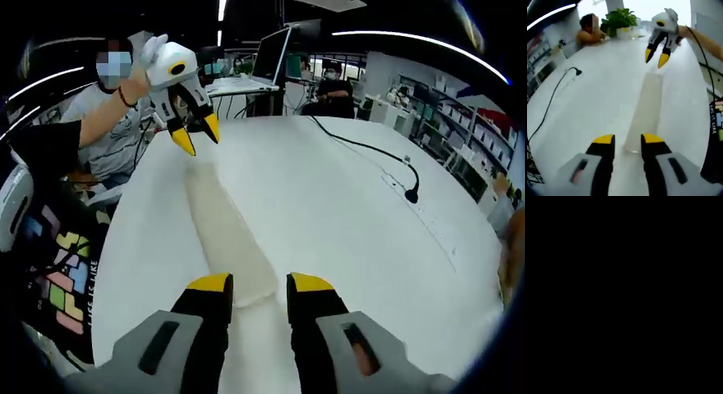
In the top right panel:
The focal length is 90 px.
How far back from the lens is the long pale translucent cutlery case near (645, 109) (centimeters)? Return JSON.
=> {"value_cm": 20.9}
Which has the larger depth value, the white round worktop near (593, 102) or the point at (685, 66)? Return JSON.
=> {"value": "point at (685, 66)"}
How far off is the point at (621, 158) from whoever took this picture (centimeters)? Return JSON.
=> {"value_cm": 14.7}
